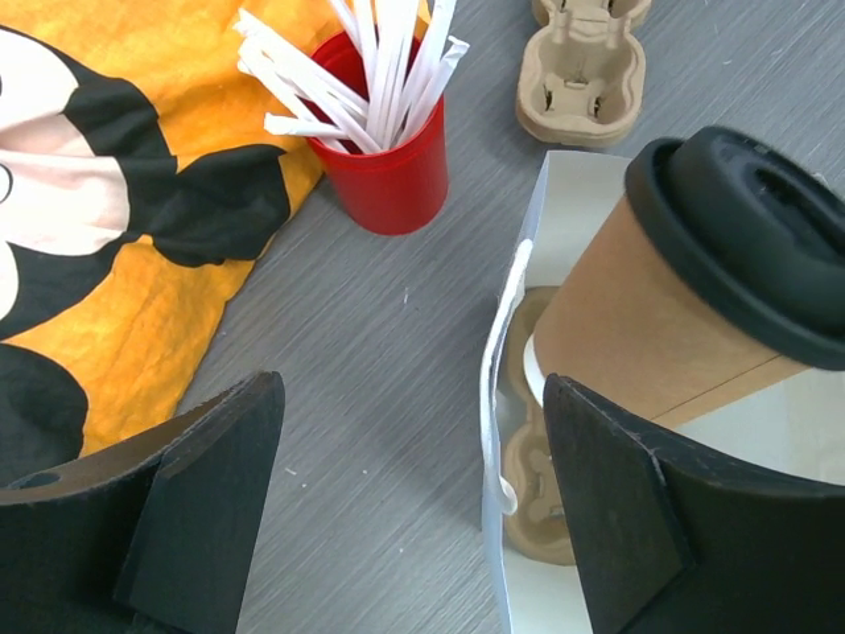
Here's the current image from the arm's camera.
**For alignment with the red cup, what lateral step should the arm take?**
Should be 0.7 inches to the left.

**How much more must the gripper move forward for its fingers to be level with the red cup?**
10.1 inches more.

